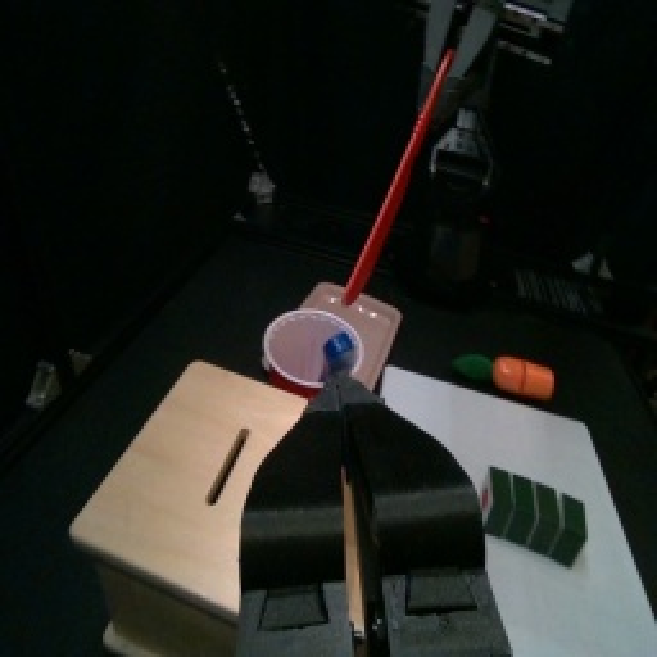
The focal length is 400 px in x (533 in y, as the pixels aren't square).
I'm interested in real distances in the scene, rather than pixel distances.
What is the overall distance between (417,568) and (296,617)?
22 millimetres

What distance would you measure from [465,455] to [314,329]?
0.21m

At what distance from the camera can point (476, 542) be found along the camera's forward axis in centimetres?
7.0

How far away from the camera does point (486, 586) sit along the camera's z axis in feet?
0.23

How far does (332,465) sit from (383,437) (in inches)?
0.65

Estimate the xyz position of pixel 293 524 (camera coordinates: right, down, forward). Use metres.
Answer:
(-0.007, 0.027, 0.072)

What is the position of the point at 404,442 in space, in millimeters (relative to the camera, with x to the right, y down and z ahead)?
(18, 20, 94)

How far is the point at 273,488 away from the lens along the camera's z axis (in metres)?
0.08

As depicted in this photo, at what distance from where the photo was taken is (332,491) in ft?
0.26

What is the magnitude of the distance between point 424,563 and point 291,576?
2.4 cm

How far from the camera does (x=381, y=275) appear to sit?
2.393 ft

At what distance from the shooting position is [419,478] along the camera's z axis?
80 mm

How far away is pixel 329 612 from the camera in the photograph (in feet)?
0.22

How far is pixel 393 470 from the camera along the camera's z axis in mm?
84

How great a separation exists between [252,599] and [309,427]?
0.04 metres

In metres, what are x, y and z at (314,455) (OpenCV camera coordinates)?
(-0.004, 0.022, 0.094)

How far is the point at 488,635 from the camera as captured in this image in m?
0.06
